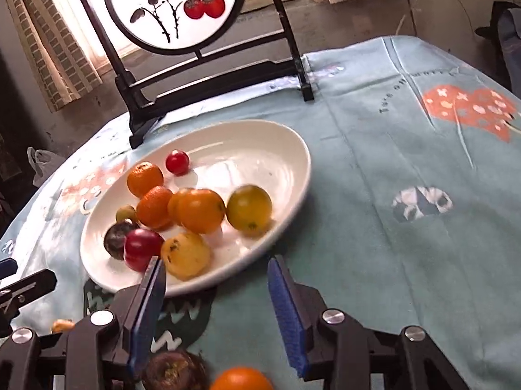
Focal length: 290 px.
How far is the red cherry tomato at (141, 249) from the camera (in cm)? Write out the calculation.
Physical size: about 3.7 cm
Edges: (136, 271), (147, 229)
Size in pixels = sqrt((147 - 136)^2 + (271 - 229)^2) = 43 px
Distance = focal length * physical size / size in pixels = 290 * 3.7 / 43 = 25.0 cm
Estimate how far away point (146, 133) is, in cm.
58.2
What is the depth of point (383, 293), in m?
0.152
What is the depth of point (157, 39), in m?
0.495
